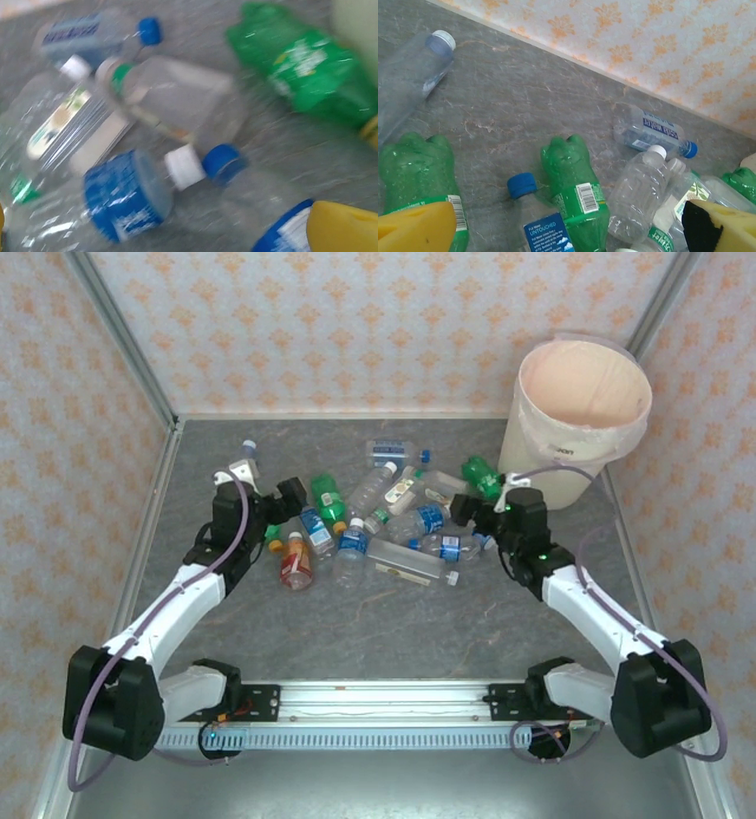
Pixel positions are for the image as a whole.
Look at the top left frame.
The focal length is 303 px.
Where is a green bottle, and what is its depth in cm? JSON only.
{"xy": [306, 73], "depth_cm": 22.0}
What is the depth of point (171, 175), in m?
0.229
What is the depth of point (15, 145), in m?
0.305
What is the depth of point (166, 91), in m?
0.262
